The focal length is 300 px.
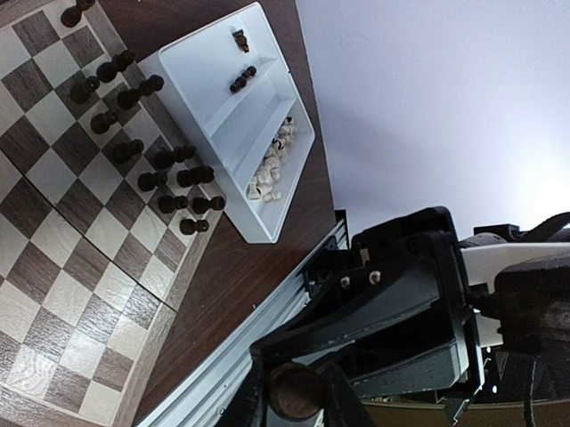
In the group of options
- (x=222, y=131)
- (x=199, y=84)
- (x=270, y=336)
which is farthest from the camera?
(x=222, y=131)

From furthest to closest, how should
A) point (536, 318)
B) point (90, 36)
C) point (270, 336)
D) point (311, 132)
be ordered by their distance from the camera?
point (311, 132) > point (90, 36) > point (270, 336) > point (536, 318)

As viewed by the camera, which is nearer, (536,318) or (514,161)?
(536,318)

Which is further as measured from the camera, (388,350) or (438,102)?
(438,102)

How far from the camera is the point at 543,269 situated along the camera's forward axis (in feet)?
0.239

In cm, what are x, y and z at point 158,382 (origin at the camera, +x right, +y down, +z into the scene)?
(-13.4, 16.0, 24.8)

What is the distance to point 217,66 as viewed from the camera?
0.355m

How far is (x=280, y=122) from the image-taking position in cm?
45.8

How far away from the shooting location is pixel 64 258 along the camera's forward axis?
162 mm

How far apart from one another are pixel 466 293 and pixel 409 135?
665mm

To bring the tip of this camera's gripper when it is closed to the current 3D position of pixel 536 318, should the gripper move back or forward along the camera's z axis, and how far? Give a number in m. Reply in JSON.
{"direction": "back", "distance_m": 0.018}

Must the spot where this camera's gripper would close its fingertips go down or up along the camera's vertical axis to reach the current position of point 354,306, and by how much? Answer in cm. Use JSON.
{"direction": "up", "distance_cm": 2.1}

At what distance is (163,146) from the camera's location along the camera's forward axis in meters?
0.253

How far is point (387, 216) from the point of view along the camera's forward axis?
78.1 centimetres

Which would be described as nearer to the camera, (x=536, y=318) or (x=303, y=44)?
(x=536, y=318)

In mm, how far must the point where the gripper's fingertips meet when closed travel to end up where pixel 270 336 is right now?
21

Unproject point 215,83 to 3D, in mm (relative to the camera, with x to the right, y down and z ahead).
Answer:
(-101, -181, 353)

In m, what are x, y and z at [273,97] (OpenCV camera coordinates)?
(-0.035, -0.219, 0.494)

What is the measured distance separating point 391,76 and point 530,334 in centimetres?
74.2

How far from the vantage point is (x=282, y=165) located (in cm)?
49.2

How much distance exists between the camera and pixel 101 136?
0.631ft

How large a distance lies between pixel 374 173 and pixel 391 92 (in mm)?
216

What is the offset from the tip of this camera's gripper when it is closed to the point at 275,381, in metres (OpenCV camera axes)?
(-0.007, -0.004, -0.009)

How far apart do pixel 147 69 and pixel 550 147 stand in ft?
2.759

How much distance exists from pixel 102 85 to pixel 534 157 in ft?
2.782

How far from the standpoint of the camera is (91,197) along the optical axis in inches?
7.26

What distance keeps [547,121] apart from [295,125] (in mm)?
630
